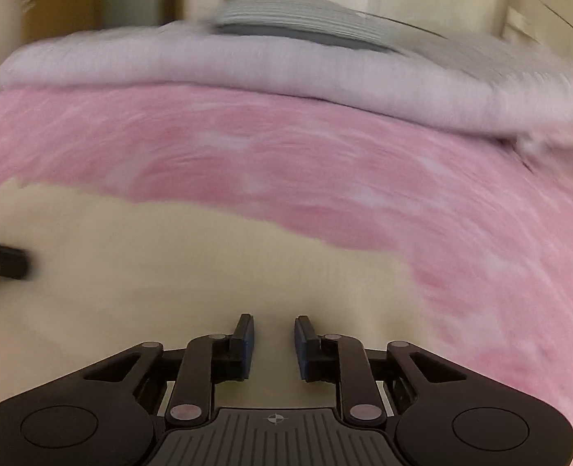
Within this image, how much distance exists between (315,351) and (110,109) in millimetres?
517

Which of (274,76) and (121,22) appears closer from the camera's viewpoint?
(274,76)

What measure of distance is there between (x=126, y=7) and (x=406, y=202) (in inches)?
145.06

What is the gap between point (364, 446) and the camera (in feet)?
0.150

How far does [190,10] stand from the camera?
5.147 feet

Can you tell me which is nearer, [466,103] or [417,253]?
[417,253]

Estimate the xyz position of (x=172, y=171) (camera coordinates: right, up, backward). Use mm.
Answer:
(-111, 61, -281)

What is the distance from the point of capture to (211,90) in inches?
19.43

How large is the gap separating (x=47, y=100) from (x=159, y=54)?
0.317 m

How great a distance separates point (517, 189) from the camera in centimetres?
34.7

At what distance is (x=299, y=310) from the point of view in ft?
0.505

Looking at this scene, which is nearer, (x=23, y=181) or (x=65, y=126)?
(x=23, y=181)

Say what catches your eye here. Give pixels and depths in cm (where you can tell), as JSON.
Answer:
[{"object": "cream garment", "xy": [194, 262]}, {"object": "folded lilac blanket", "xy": [194, 64], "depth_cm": 51.1}, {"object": "grey striped pillow", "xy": [297, 20], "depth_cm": 51.1}, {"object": "pink bed cover", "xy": [276, 151], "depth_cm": 32.9}]

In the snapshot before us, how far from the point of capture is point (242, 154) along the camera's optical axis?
0.316m

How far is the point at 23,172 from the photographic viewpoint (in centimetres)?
27.2

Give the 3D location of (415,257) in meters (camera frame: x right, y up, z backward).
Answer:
(0.097, -0.017, -0.216)

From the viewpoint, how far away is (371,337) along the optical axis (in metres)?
0.142

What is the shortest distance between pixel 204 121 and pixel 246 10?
33.0cm
